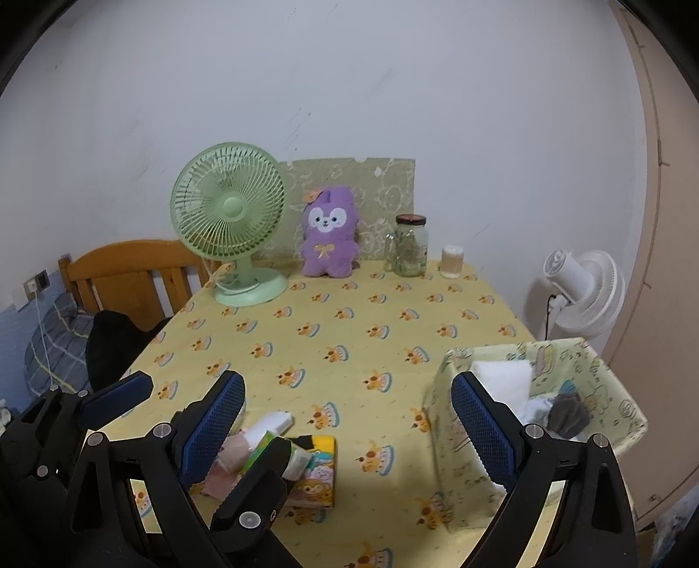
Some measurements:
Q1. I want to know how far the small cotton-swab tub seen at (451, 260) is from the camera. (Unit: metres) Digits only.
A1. 0.601

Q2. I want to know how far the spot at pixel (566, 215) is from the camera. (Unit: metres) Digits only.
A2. 0.621

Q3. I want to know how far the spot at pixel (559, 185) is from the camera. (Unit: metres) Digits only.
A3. 0.581

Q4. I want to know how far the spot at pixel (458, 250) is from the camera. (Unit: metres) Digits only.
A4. 0.595

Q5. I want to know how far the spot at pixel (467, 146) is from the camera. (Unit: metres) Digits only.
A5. 0.570

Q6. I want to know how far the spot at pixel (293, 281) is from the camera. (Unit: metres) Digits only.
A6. 0.628

